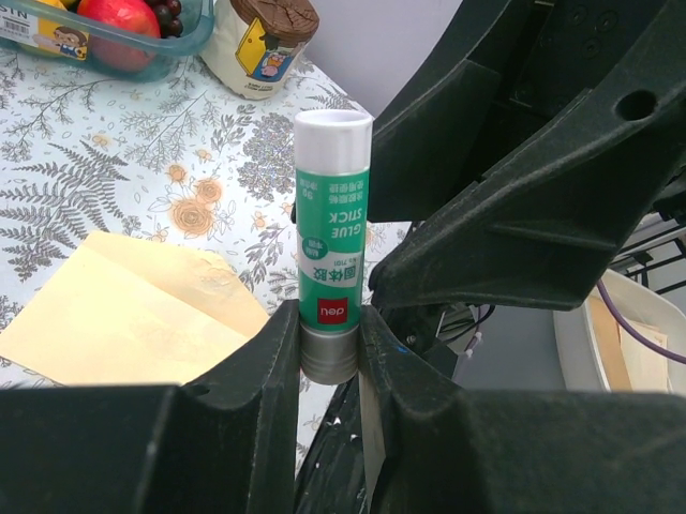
Q1. Teleop here, how wide is the green glue stick so I can set the jaws? [m]
A1. About 0.018 metres.

Q2. Which has more distance from the camera: the envelope @ (134, 311) or the green glue stick?
A2. The envelope.

